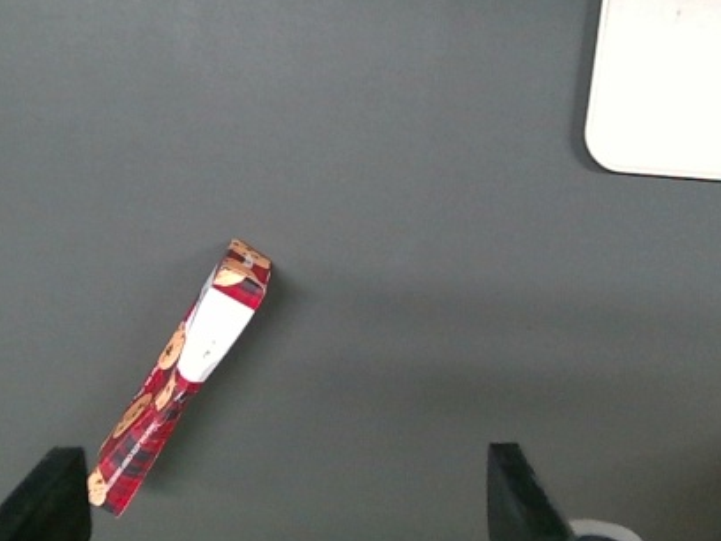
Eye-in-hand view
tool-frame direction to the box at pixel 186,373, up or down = down
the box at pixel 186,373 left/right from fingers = 0.101m left
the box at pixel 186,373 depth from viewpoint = 0.536m
